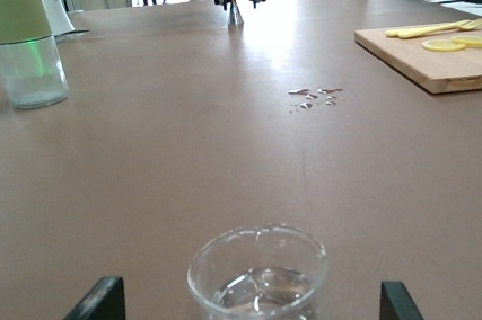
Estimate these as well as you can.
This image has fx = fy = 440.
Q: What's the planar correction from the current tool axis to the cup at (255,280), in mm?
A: 4 mm to the left and 22 mm down
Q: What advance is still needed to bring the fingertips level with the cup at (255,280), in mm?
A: about 53 mm
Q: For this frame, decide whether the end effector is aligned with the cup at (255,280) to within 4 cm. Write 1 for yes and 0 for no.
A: 1
